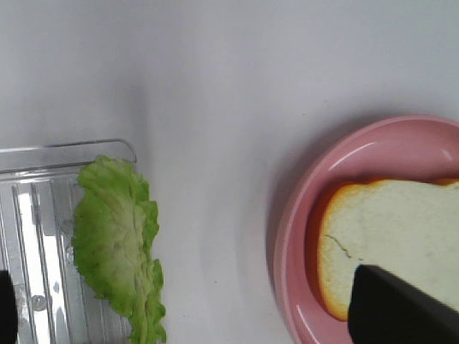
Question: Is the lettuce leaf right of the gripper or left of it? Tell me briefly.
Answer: I'd say left.

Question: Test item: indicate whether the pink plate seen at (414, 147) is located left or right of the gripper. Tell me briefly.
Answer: The answer is right.

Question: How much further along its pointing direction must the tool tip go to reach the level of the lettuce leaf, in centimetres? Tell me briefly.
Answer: Around 12 centimetres to go.

